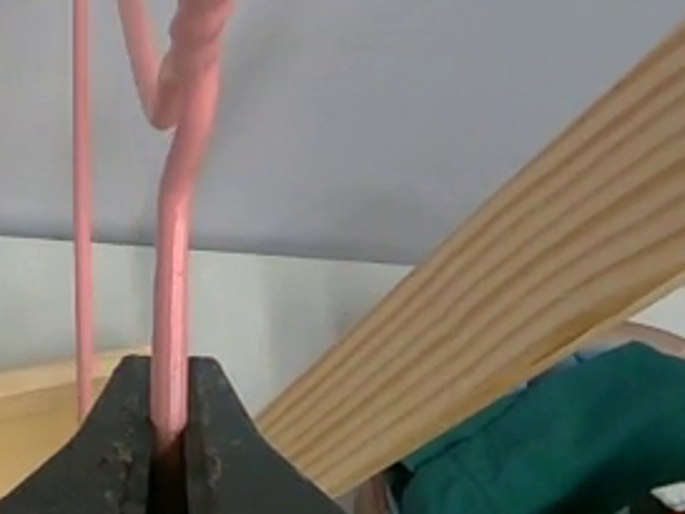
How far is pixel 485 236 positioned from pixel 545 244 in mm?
23

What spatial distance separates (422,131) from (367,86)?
68mm

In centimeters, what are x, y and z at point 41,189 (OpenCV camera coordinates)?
(-20.0, -4.6, 62.3)

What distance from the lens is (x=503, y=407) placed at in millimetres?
570

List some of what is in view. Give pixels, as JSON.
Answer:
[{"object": "pink hanger", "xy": [181, 231]}]

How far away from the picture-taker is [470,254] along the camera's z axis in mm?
299

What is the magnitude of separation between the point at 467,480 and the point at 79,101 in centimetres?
30.6

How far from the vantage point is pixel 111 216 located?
0.671m

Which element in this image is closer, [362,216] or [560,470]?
[560,470]

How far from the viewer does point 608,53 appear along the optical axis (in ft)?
1.984

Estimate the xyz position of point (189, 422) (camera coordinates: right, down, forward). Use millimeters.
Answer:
(-18, 19, 112)

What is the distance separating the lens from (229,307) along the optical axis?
711mm

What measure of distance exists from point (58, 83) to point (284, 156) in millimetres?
167

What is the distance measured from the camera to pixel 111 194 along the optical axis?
64.4cm

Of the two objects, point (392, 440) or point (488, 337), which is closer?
point (488, 337)

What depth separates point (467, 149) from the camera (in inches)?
26.52

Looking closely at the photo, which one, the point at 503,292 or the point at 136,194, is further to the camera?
the point at 136,194

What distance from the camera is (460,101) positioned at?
24.52 inches
